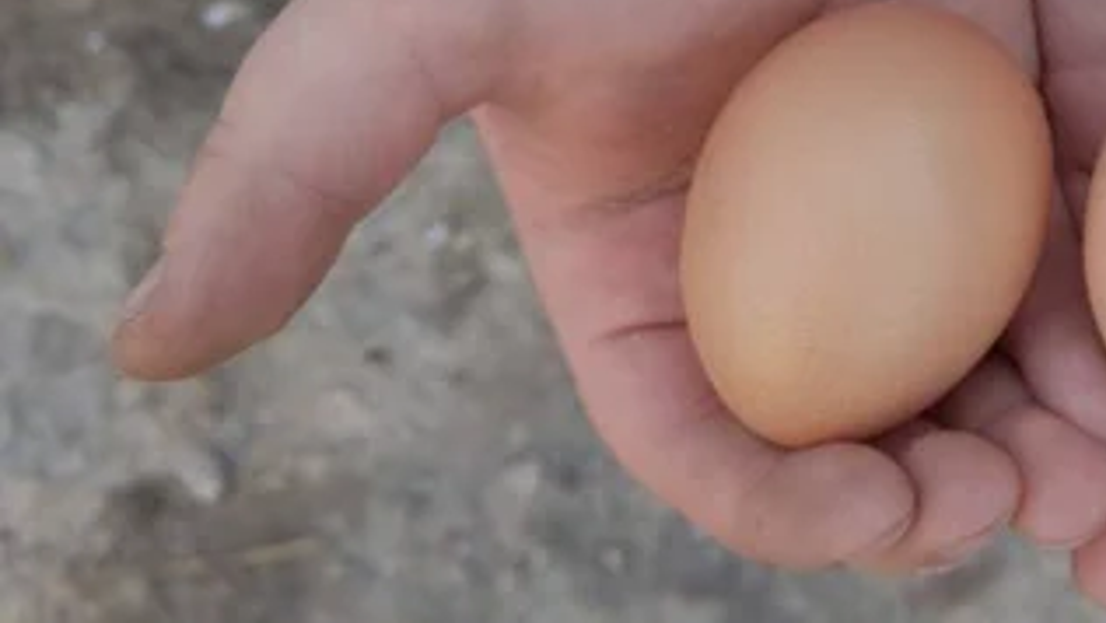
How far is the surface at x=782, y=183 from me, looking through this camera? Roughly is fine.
0.43 metres.

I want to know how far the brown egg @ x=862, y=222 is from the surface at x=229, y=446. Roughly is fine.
0.20 metres.

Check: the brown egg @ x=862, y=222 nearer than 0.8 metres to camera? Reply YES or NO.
YES.

